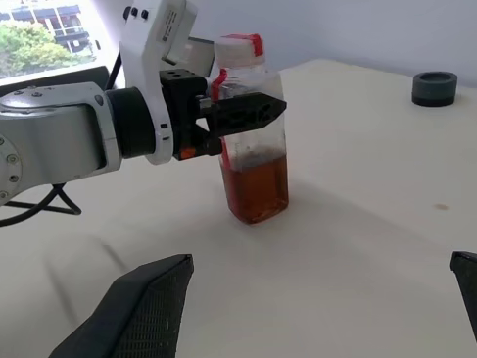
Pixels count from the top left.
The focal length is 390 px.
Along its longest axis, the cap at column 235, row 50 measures 3.9 centimeters.
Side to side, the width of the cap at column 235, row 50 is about 2.7 centimeters.
